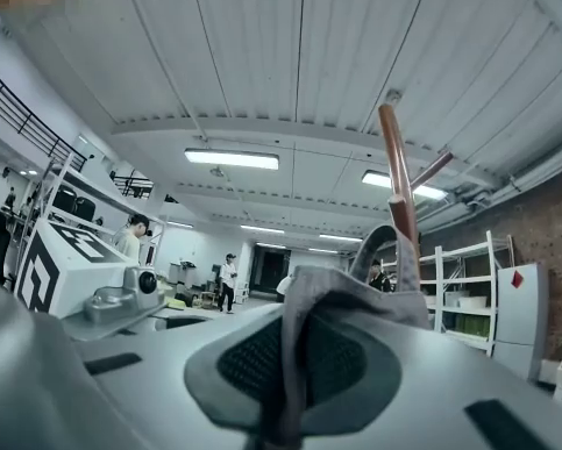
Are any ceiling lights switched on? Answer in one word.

Yes

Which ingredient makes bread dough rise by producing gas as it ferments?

Yeast

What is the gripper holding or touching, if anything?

No gripper fingers can be clearly made out, so I can't tell whether it is holding anything.

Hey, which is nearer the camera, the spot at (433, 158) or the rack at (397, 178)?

The rack at (397, 178)

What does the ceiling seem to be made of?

It seems to be made of ribbed metal panels painted white.

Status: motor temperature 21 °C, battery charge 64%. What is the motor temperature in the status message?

21 °C

